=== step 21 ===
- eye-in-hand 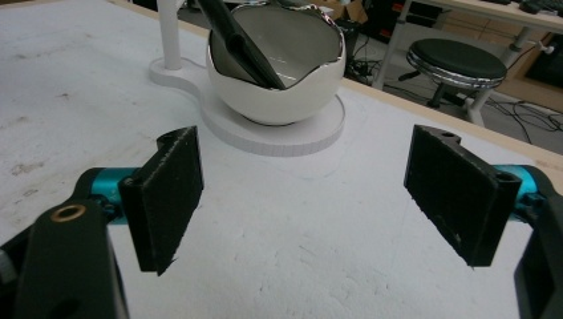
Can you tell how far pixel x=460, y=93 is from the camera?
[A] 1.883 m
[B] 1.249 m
[A] 1.883 m

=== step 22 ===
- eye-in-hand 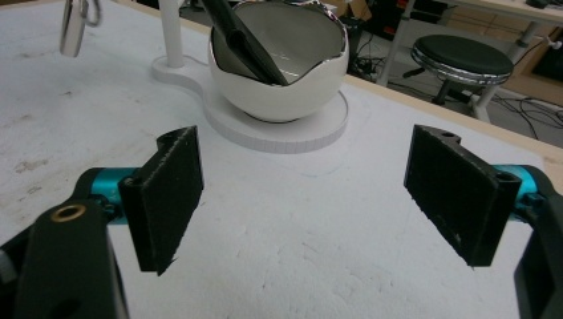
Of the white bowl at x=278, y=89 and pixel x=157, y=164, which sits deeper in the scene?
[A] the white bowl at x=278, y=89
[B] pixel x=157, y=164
[A] the white bowl at x=278, y=89

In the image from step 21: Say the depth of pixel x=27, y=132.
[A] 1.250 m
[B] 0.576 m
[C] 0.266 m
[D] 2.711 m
[C] 0.266 m

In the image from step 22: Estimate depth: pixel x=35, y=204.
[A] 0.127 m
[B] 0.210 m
[B] 0.210 m

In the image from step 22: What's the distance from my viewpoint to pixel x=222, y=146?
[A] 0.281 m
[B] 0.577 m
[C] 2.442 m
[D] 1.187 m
[A] 0.281 m

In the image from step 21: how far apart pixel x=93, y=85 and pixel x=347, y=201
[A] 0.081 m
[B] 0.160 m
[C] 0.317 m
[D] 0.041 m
[C] 0.317 m

